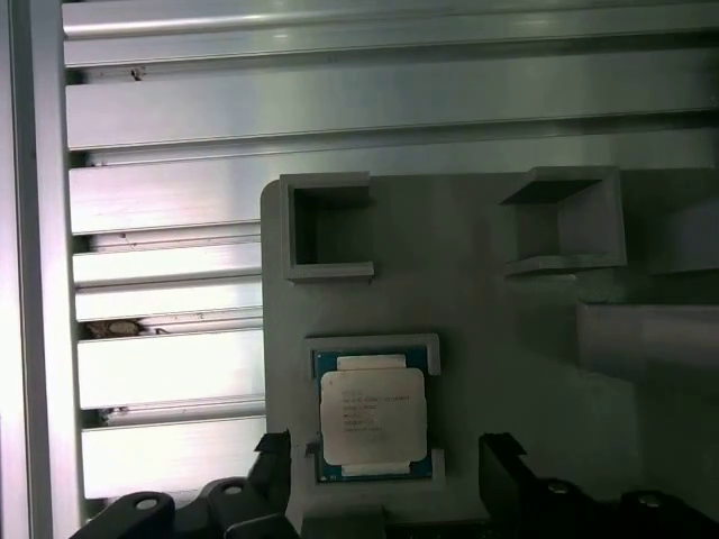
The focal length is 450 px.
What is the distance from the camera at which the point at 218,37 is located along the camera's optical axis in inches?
8.23

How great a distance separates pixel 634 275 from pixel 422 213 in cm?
10.1

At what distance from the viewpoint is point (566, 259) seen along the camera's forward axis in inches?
6.39

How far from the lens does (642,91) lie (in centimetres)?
21.2

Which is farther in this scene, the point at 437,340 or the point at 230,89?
the point at 230,89

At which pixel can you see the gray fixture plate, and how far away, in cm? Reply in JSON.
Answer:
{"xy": [484, 304], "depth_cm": 19.9}

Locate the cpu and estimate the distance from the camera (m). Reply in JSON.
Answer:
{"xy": [373, 414], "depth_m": 0.181}

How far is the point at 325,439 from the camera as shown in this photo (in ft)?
0.59

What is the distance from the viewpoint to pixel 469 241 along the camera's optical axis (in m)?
0.20

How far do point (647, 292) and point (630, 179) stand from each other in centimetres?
5.3

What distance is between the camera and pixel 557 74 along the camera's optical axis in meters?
0.21

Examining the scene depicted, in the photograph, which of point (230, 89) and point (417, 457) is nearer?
point (417, 457)

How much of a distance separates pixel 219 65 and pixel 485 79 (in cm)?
12.7

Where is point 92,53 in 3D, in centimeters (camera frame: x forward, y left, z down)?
(20.7, 12.6, -10.5)

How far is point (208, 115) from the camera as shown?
20.7cm

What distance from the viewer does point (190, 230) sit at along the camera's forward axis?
20.6 centimetres

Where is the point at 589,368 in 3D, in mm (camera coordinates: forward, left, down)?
(197, -103, 42)

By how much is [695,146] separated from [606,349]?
113 mm
